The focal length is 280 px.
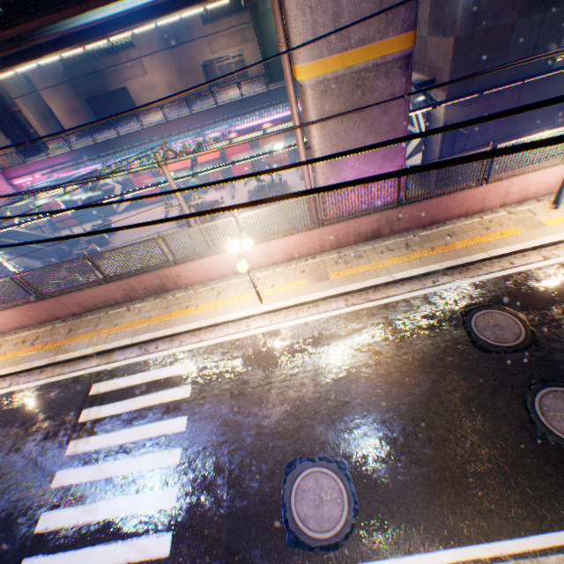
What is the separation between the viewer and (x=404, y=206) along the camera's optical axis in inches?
352

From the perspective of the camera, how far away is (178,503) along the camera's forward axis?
225 inches

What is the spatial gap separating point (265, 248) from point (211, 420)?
5.30 meters

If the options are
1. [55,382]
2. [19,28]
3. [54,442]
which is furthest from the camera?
[19,28]

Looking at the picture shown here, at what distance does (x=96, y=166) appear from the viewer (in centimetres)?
2198

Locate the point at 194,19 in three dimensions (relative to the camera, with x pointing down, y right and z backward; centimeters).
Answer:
(-3443, -1151, -3703)

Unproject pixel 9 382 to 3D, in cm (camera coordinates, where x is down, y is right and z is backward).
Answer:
(329, -890, -920)

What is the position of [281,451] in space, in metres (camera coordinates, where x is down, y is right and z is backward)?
(3.58, -0.01, -5.95)

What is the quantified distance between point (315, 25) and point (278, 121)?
22.7 metres

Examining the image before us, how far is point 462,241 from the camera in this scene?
343 inches

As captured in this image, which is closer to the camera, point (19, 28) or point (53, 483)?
point (53, 483)

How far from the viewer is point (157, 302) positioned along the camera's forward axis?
32.9 feet

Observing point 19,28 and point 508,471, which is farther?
point 19,28

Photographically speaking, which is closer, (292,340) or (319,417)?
(319,417)

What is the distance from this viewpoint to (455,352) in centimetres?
658

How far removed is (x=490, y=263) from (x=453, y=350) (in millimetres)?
3251

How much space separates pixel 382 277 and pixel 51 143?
182 ft

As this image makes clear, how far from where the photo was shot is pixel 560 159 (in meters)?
8.82

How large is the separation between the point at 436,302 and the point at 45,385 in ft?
39.1

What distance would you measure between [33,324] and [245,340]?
866cm

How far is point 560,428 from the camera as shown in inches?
203

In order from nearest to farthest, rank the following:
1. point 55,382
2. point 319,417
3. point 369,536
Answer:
point 369,536, point 319,417, point 55,382

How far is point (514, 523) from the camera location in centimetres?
447
